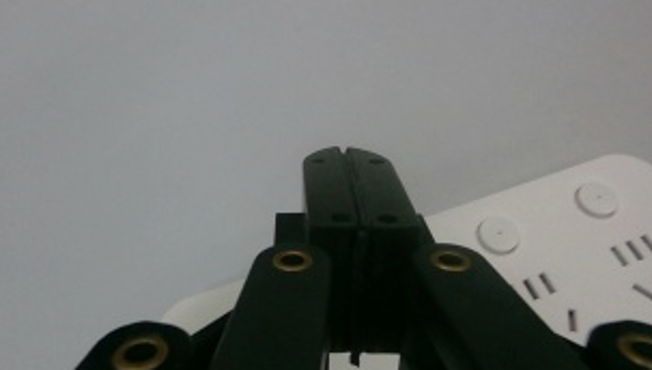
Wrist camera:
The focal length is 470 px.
Q1. Distance from camera: which is greater, pixel <429, 13> or pixel <633, 125>?
[A] pixel <633, 125>
[B] pixel <429, 13>
A1. B

Q2. Give the 3D distance separating pixel <128, 46> and pixel <149, 168>.
[A] 3.9 inches
[B] 2.1 inches
[C] 1.2 inches
A2. A

Q3. How far does pixel <31, 222> sit from pixel <633, 125>?
[A] 11.9 inches
[B] 19.6 inches
A3. A

Q4. how far away is pixel <562, 317> from pixel <160, 287>
[A] 1.7 inches
[B] 12.0 inches
[C] 3.2 inches
[D] 6.2 inches
A4. D

